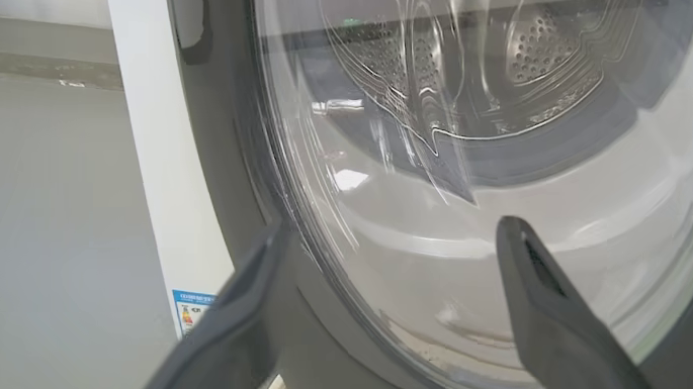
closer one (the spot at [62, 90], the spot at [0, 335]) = the spot at [0, 335]
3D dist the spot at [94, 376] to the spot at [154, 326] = 8.6 centimeters
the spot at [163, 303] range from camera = 72.6 centimeters
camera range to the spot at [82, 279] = 76.6 centimeters
